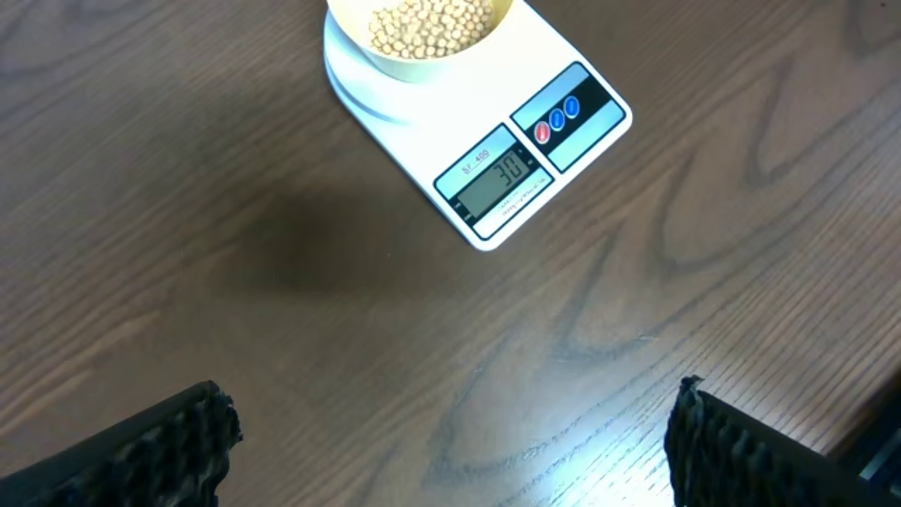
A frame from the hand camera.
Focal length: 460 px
1. What up/down adjustment of the end effector, in its own frame, centers it on the pale yellow bowl at (421, 34)? I need it in millimetres. Use a full sentence.
Relative to where the jaws point in the wrist view, the pale yellow bowl at (421, 34) is 70 millimetres up.
2. Is the gripper's aim off the scale display at (492, 179) by no more than 15 millimetres?
no
3. From where this photo was taken, how far away is the pale yellow bowl at (421, 34)? I need it in millimetres. Use a full sentence.
The depth of the pale yellow bowl at (421, 34) is 299 millimetres.
